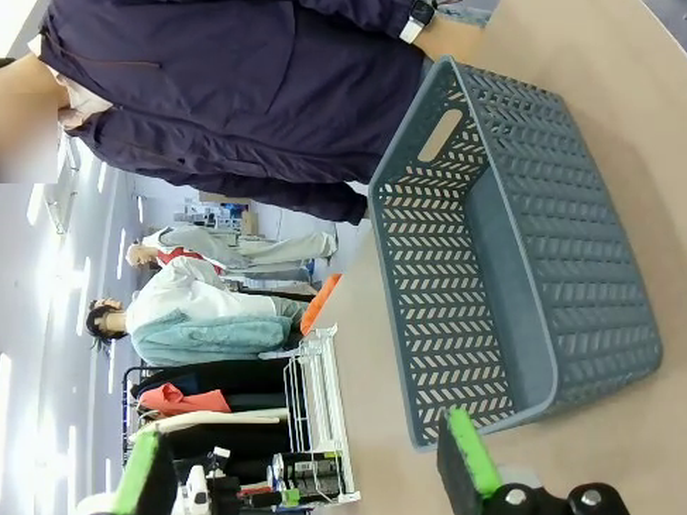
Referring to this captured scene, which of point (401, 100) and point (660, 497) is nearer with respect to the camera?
point (660, 497)

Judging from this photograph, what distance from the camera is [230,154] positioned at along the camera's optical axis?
76.0cm

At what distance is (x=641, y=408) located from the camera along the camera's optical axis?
1.238 ft

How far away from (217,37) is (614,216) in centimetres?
54.5

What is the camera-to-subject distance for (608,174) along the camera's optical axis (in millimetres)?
429

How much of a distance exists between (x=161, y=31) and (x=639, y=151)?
60.0cm

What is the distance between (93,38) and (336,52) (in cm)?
34.9

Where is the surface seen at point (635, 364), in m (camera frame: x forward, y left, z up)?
(0.340, -0.221, -0.079)

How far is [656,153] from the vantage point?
376 millimetres

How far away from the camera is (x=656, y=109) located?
14.65 inches

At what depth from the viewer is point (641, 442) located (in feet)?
1.21

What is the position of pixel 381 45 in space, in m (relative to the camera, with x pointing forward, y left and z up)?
(0.715, -0.059, 0.311)

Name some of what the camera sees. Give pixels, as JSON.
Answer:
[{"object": "basket", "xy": [528, 261]}]

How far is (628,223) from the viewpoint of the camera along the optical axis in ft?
1.33

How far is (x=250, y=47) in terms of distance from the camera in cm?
66.8

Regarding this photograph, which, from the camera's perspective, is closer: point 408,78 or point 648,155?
point 648,155

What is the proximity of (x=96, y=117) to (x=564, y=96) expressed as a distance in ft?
2.24
